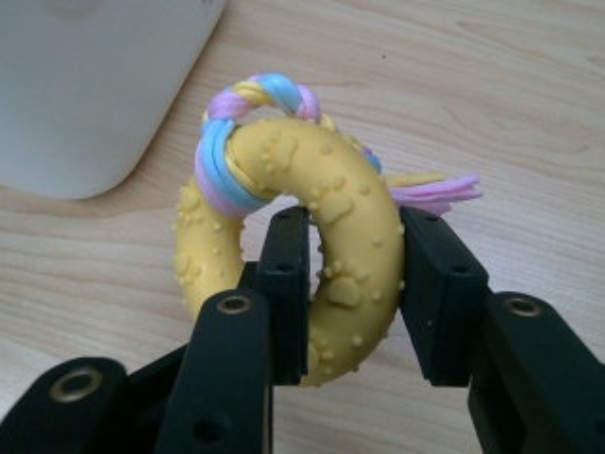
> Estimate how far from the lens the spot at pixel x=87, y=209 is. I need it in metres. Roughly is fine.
0.20 m
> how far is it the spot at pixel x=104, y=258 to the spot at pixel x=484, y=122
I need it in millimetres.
201 mm
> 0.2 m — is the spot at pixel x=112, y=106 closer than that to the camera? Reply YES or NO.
YES
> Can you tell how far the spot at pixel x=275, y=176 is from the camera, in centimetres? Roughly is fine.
10 cm
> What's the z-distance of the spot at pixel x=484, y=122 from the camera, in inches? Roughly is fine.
8 in
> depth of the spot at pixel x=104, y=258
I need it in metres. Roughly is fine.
0.19 m
